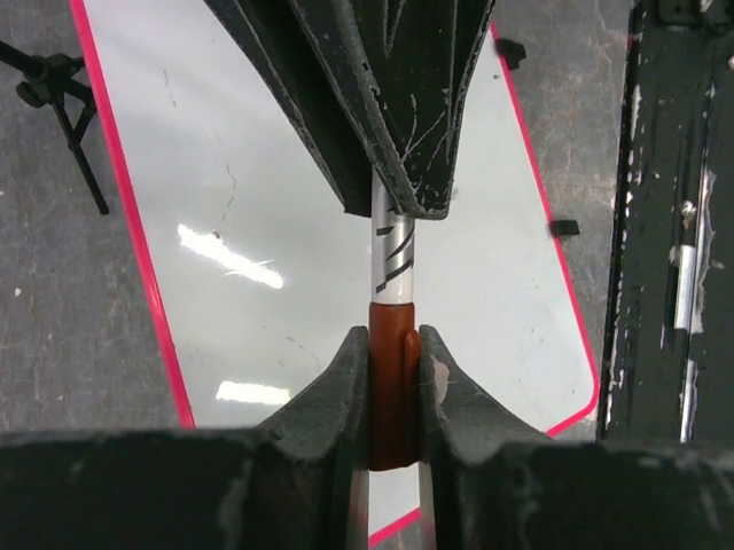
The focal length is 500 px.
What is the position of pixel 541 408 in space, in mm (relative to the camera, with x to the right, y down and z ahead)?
(126, 96, 348)

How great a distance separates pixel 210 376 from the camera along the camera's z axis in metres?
0.25

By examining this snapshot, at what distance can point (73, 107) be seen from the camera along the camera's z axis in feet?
1.55

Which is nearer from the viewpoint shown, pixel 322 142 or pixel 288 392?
pixel 322 142

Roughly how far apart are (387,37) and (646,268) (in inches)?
15.45

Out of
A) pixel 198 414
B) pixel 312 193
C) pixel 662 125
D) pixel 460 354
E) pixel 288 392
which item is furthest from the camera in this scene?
pixel 662 125

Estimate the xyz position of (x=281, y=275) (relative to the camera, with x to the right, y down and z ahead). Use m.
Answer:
(-0.046, 0.000, 0.274)

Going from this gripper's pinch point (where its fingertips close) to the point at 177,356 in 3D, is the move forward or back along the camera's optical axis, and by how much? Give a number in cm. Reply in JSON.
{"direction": "forward", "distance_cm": 9.3}

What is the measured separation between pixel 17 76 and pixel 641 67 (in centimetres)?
58.3

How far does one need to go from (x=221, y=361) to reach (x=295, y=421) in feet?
0.59

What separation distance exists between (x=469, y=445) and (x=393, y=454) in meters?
0.05

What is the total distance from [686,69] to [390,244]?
0.42 meters

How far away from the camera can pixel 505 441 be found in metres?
0.07

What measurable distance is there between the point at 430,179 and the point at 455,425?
0.171 ft

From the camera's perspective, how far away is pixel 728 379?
385 millimetres

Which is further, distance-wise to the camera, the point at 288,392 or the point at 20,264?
the point at 20,264

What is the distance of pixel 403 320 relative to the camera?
0.11m

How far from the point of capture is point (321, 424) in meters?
0.08

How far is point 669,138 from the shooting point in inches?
15.71

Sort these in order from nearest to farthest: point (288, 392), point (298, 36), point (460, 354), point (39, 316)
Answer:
1. point (298, 36)
2. point (288, 392)
3. point (460, 354)
4. point (39, 316)

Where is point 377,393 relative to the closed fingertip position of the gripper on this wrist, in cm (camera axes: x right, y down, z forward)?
(-0.6, 0.8, -3.6)

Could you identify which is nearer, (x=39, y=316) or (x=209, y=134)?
(x=209, y=134)

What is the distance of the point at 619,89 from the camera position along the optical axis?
40.7 cm

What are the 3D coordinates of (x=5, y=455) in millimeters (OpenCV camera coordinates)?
(-24, 12, 35)

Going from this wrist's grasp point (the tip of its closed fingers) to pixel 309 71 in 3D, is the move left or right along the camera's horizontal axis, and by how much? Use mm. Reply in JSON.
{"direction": "left", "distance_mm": 20}

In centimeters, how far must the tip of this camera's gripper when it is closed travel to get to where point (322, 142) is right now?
6.6

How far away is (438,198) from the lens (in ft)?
0.36
